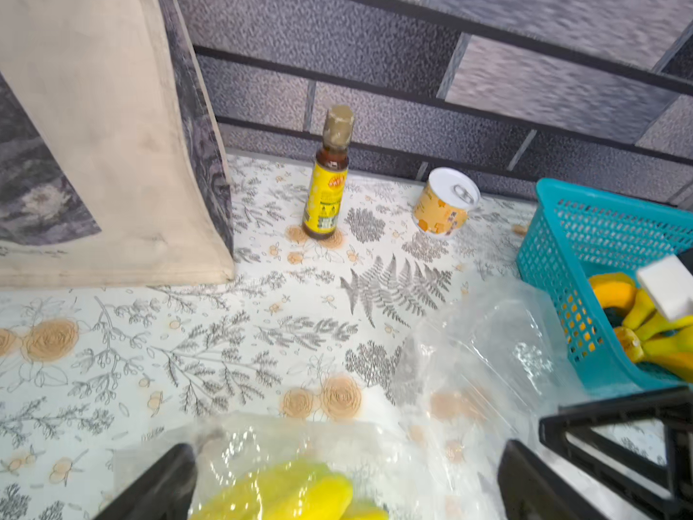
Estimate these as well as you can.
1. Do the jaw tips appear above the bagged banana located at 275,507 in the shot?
Yes.
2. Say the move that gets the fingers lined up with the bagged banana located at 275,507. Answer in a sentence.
To line the gripper up with the bagged banana located at 275,507, it should move 4.2 cm to the left and 12.7 cm down.
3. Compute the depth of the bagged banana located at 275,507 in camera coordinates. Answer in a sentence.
Looking through the camera, the bagged banana located at 275,507 is about 20.4 cm away.
